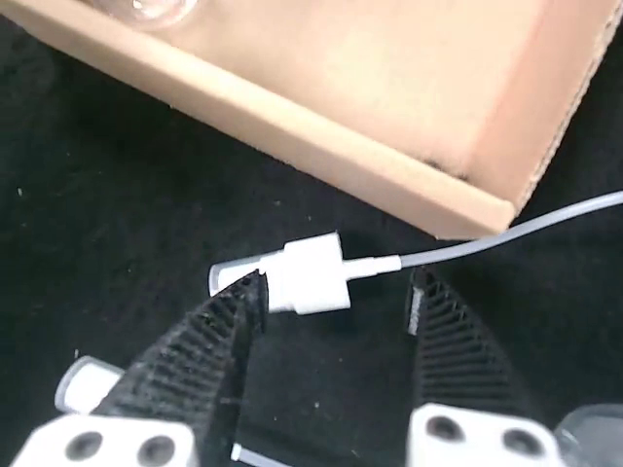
Operator: Would you say the point at (x=158, y=103) lies more than 10 centimeters from where the camera is?
Robot: Yes
Operator: Distance, the point at (x=374, y=234) to the point at (x=126, y=189) in centimetres? A rough figure will do.
Robot: Around 9 centimeters
Operator: dist the point at (x=164, y=239) to the point at (x=503, y=257) in centimetres? A rough figure will do.
Robot: Around 11 centimeters
Operator: Along the viewing direction, how far away is the point at (x=503, y=257) in centimetres? A rough figure will do.
Robot: Around 15 centimeters
Operator: What is the direct line distance between the point at (x=511, y=25) and the point at (x=158, y=103) in centimetres? A rough figure will do.
Robot: Around 13 centimeters
Operator: What's the camera depth reading for the point at (x=128, y=345) in centimetres? A rough figure will do.
Robot: Around 15 centimeters
Operator: What's the depth of the point at (x=126, y=189) in this frame in centimetres? A rough figure will do.
Robot: Around 15 centimeters
